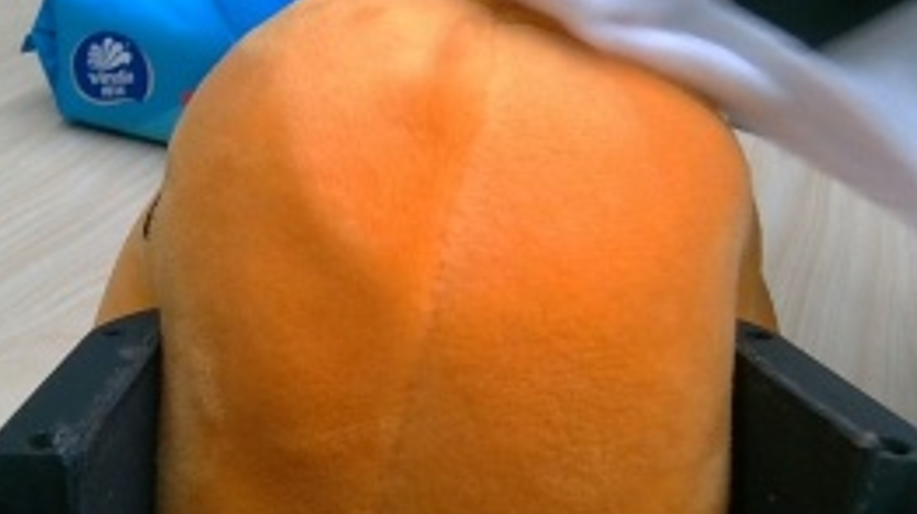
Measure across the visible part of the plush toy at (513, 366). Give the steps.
Physical size ≈ 6.0 cm
Edges: (164, 350), (730, 376)
Size in pixels = √((730 − 164)² + (376 − 350)²) = 567 px
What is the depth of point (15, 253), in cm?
25.3
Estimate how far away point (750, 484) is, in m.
0.083
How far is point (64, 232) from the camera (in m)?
0.264
